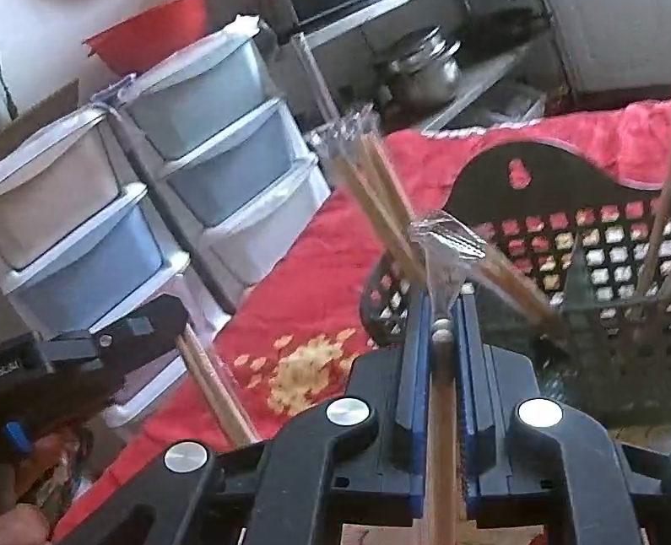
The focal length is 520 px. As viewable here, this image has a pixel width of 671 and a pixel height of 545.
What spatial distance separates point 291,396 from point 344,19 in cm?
93.4

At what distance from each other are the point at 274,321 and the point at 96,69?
94.6cm

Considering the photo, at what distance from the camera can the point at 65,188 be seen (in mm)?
851

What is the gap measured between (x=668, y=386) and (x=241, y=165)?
0.95 metres

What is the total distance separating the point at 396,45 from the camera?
1.45 m

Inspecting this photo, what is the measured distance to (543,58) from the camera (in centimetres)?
178.0

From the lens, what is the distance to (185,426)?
18.77 inches

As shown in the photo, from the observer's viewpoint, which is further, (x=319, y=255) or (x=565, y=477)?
(x=319, y=255)

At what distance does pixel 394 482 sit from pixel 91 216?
3.150ft

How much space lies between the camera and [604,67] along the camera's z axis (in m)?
1.71

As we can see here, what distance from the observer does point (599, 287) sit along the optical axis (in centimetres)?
28.5

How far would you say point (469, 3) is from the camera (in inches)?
74.89

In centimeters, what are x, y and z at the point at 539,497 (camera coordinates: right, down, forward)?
(2.9, 3.5, 6.9)

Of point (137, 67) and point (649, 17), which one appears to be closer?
point (137, 67)

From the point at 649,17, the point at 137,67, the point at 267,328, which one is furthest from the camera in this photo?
the point at 649,17

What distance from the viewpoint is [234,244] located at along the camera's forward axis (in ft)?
3.53

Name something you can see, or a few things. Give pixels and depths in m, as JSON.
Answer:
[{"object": "dark perforated plastic utensil basket", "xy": [622, 353], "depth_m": 0.226}]

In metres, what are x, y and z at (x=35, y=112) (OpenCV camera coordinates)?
(-0.578, -0.262, 0.825)
